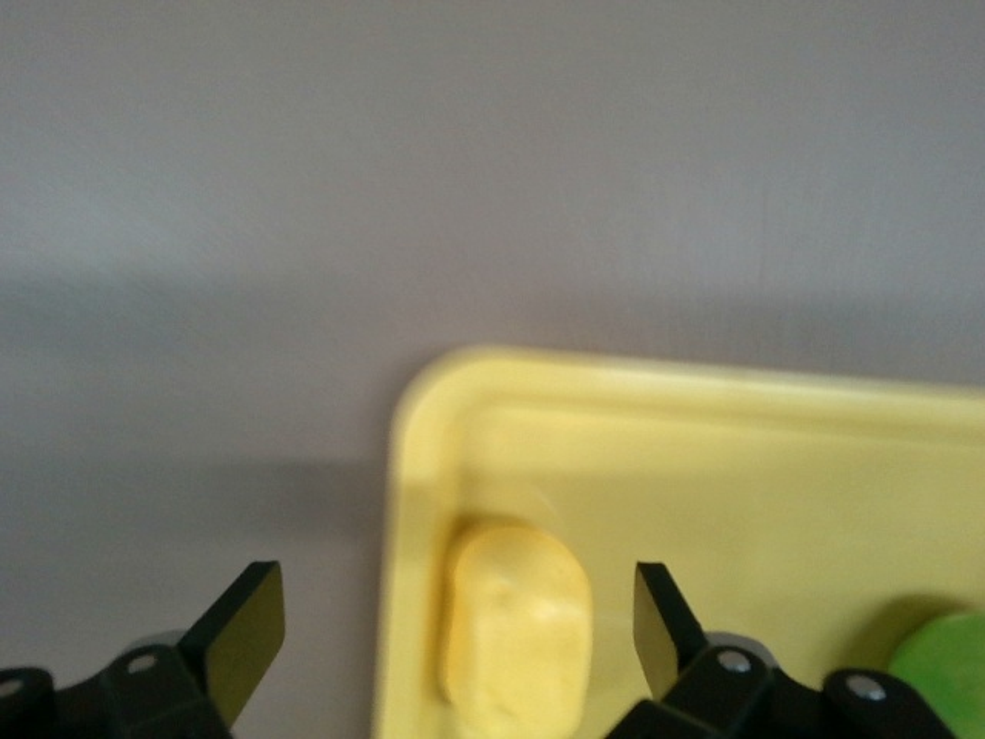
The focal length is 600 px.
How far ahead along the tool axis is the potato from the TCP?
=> Roughly 0.070 m
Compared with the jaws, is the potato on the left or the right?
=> Right
